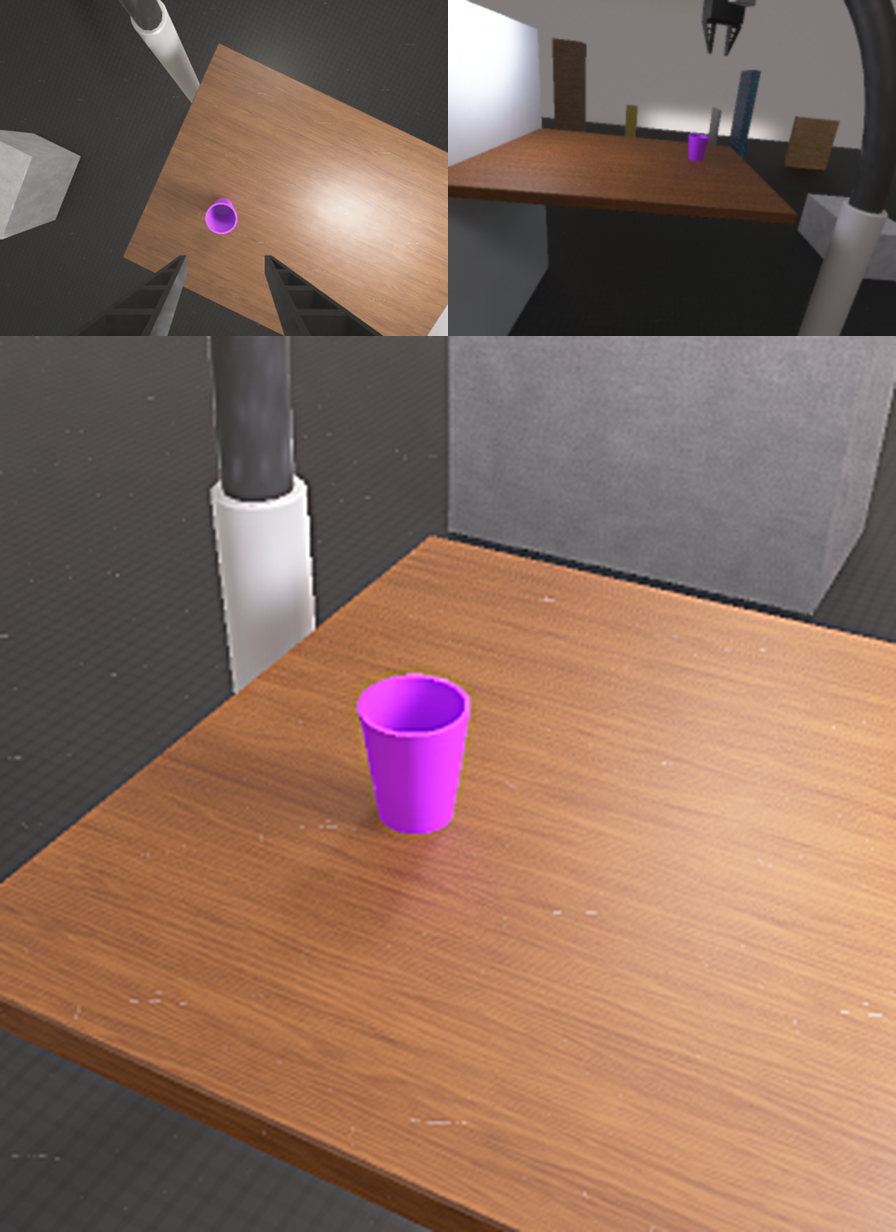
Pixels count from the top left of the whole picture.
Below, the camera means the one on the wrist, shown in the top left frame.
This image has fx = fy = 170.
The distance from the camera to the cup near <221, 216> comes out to 456 mm.
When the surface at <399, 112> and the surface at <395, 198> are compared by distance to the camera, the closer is the surface at <395, 198>.
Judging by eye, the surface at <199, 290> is 485 mm from the camera.
